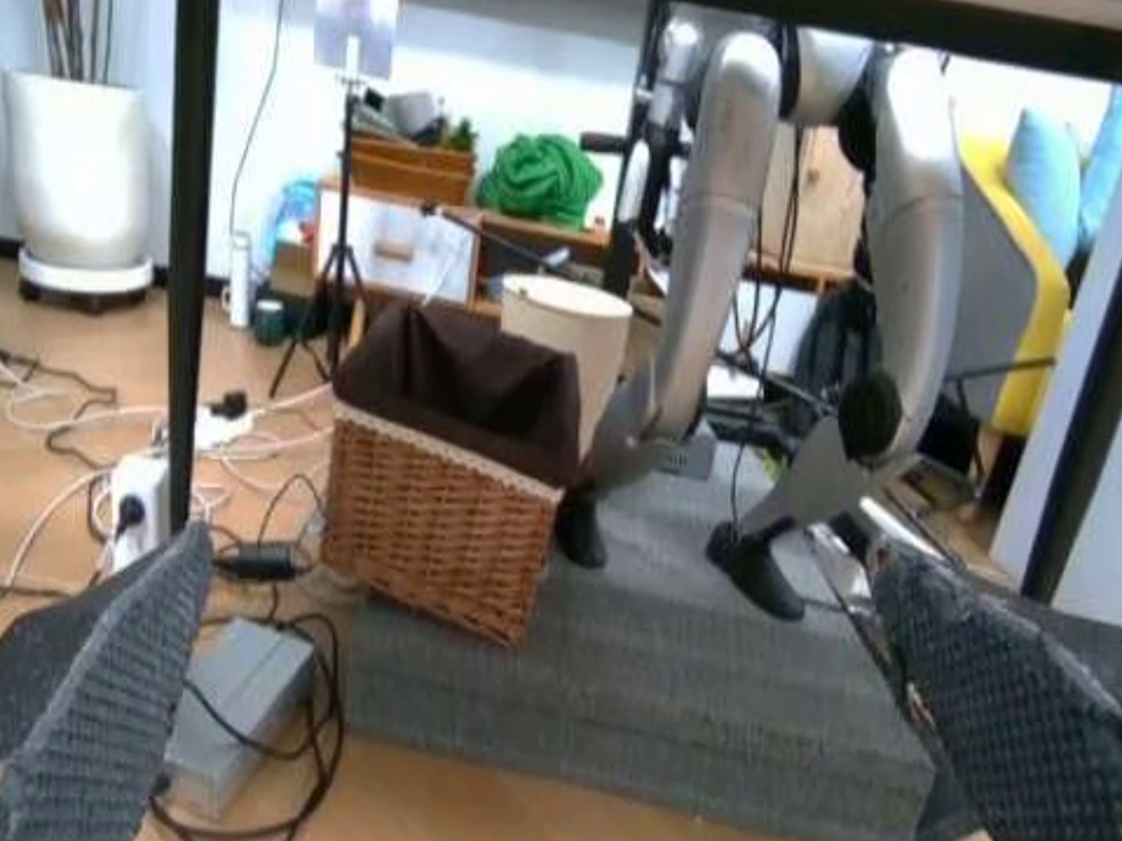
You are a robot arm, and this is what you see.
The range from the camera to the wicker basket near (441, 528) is 986 mm.
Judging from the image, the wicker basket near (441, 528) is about 288 mm long.
